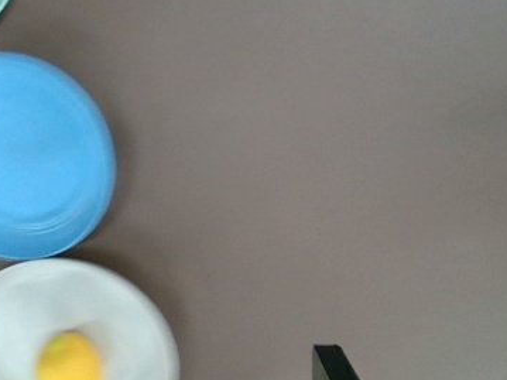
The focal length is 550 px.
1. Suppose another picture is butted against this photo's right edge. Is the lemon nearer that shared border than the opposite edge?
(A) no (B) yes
A
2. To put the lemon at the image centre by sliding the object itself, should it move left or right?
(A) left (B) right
B
